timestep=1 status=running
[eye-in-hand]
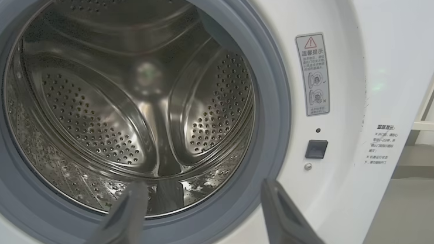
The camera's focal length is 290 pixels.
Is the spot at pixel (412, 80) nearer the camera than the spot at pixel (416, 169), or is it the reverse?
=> The spot at pixel (412, 80).
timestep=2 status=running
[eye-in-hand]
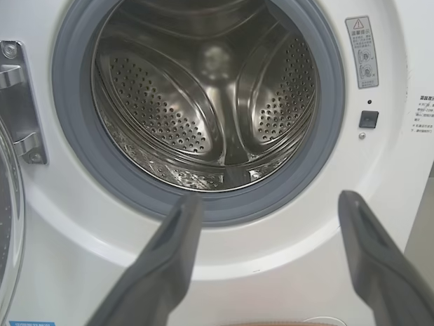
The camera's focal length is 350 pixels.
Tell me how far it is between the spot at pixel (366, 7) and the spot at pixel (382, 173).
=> Approximately 20.8 cm.
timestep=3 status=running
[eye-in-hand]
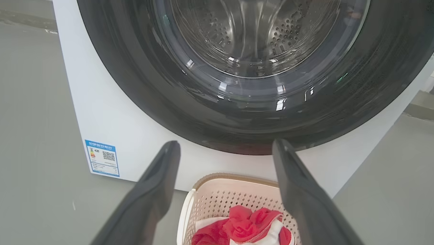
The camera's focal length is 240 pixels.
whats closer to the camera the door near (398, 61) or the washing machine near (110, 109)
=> The door.
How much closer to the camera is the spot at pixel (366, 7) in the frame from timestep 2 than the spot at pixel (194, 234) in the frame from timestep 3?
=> 13.6 cm.
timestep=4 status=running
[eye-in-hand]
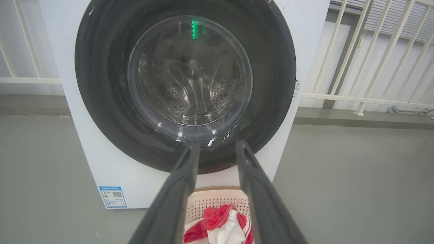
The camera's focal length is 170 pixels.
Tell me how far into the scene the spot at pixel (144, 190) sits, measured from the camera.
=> Approximately 54.0 cm.
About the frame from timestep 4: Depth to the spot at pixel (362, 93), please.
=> Approximately 155.9 cm.
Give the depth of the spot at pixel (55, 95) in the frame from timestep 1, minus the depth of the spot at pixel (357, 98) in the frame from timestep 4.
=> -99.5 cm.
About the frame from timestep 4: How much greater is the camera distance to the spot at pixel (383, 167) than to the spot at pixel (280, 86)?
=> Approximately 53.1 cm.
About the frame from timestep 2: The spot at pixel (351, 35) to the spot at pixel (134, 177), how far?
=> Approximately 33.0 cm.
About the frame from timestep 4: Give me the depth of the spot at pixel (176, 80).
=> Approximately 43.6 cm.
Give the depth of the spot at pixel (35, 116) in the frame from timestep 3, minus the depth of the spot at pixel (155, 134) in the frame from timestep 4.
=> 28.3 cm.
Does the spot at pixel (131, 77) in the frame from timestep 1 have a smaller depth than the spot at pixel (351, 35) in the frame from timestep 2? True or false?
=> False.
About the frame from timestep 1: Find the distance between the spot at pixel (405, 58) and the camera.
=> Approximately 28.2 cm.
